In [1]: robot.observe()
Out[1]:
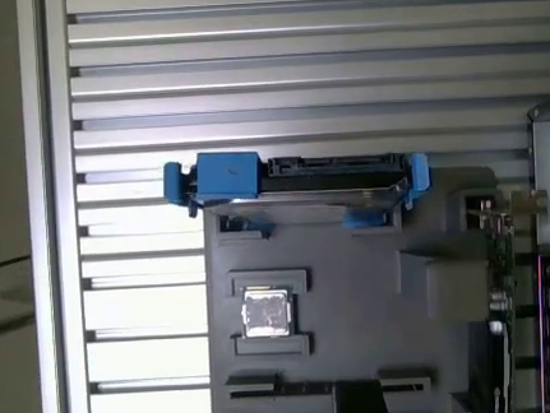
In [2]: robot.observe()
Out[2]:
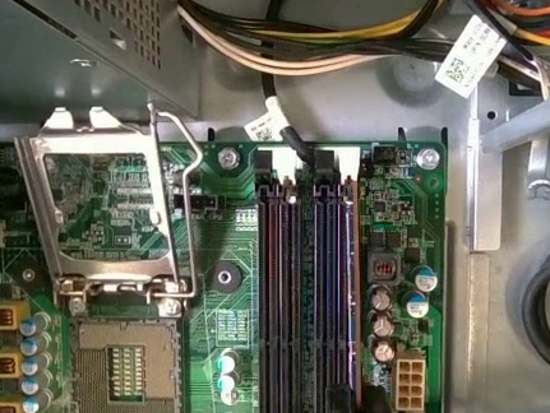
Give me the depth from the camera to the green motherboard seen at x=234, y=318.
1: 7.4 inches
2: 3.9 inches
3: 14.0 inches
1
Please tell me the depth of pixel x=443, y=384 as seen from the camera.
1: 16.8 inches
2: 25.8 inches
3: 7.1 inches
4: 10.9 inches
3
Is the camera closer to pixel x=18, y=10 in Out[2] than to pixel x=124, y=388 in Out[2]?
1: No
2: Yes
2
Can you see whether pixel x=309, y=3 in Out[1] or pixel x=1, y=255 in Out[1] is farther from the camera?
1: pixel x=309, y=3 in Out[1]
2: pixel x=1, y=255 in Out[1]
2
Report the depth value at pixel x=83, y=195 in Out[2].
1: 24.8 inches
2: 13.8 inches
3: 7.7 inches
3
